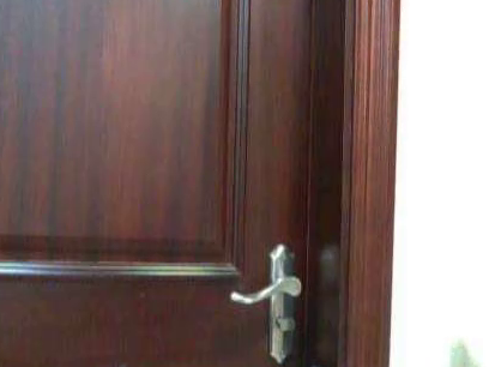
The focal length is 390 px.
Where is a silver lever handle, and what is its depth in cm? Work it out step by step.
Pixel: (289, 284)
Edge pixels: (230, 297), (301, 284)
Size in pixels = sqrt((301 - 230)^2 + (297 - 284)^2) = 72 px
Actual size: about 11.2 cm
Depth = focal length * actual size / size in pixels = 390 * 11.2 / 72 = 60.7 cm
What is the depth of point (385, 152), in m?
0.57
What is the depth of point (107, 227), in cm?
59.1
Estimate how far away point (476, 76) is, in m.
0.63
